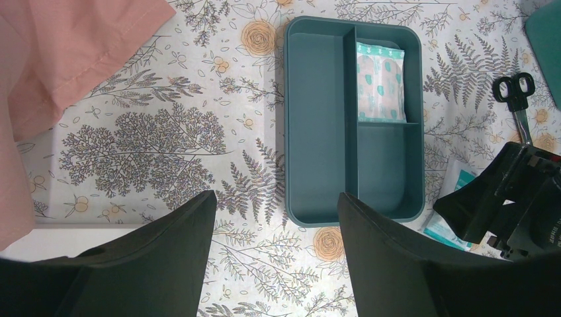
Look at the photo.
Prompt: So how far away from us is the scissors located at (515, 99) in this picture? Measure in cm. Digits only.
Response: 36.6

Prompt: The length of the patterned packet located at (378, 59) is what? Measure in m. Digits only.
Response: 0.088

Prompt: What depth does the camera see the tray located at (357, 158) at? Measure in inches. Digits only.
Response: 12.1

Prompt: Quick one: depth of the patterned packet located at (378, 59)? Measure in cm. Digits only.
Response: 32.7

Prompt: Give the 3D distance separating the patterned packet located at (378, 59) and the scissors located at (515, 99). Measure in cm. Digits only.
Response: 20.0

